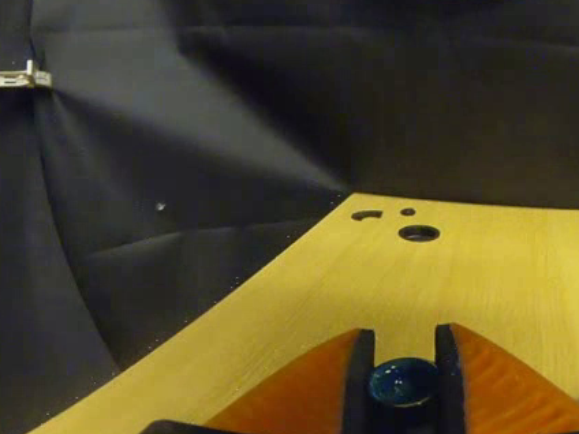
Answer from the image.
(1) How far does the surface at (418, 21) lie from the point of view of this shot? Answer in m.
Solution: 0.479 m
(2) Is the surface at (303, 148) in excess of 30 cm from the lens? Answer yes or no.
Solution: yes
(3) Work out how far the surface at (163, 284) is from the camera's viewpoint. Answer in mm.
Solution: 723 mm
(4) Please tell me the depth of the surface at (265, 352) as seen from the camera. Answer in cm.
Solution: 34.0 cm
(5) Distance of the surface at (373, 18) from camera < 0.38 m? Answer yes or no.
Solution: no
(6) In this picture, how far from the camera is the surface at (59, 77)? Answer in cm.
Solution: 58.4 cm
